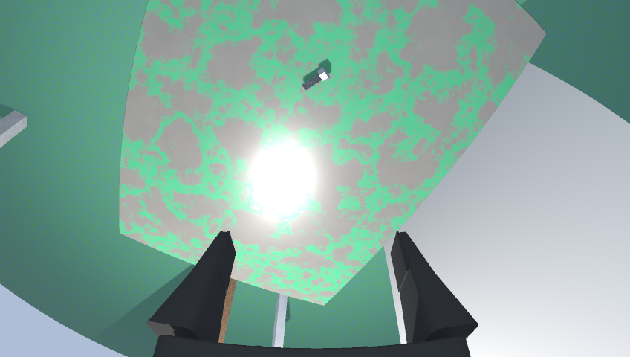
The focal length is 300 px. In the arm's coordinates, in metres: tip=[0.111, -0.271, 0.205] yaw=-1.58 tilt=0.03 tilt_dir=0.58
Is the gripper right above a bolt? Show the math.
Bolt: pixel (316, 79)
Going straight down, the gripper lands at: (317, 81)
Offset right in the image ≈ -0.002 m
Offset up in the image ≈ 0.003 m
Image right, in the arm's axes = (cos(yaw), sin(yaw)) = (cos(-1.58), sin(-1.58)) = (-0.009, -1.000)
Image up, in the arm's axes = (-sin(yaw), cos(yaw)) = (1.000, -0.009)
Move = offset right * image right + offset up * image up = -0.002 * (-0.009, -1.000) + 0.003 * (1.000, -0.009) = (0.003, 0.002) m
Target = tip + move = (0.111, -0.271) + (0.003, 0.002) = (0.114, -0.269) m
Length of the move = sqrt(0.003^2 + 0.002^2) = 0.004 m
Lined up (within 0.02 m)? 0.004 < 0.02, so yes
